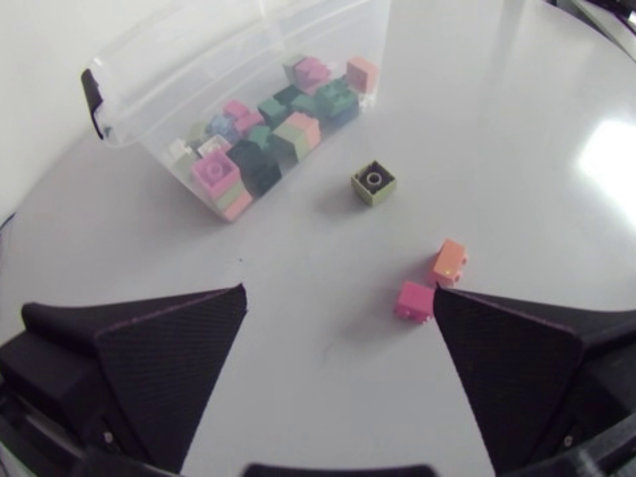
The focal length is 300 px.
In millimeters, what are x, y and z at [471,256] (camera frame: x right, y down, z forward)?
(139, 18, 249)

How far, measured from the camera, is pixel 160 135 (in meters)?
0.16

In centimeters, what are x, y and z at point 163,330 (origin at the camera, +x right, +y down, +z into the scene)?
(-3.6, 2.2, 6.1)

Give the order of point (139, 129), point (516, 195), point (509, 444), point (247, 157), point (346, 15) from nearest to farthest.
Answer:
point (509, 444) → point (139, 129) → point (346, 15) → point (247, 157) → point (516, 195)

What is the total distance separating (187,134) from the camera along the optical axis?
178 millimetres

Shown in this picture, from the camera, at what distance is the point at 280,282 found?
0.878 ft

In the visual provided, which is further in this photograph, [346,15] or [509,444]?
[346,15]

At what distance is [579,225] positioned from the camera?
0.777 feet

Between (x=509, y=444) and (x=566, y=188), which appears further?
(x=566, y=188)

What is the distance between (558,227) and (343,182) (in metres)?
0.24

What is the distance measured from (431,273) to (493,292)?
0.07 m

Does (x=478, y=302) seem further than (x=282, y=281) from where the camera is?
No

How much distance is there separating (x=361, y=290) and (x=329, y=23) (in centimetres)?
21.9

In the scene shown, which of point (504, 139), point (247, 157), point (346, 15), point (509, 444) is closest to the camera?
point (509, 444)

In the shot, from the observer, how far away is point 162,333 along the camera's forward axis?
6.0 centimetres

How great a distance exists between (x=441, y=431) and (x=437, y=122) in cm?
32.4

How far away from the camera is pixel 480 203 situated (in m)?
0.27

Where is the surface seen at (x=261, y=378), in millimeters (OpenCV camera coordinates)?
(-49, 120, 235)

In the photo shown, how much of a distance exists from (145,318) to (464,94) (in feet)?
1.36

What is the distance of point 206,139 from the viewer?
7.70 inches

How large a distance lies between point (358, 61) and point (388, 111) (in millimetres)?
95

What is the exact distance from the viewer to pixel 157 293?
0.920ft

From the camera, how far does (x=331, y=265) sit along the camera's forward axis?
0.27 m
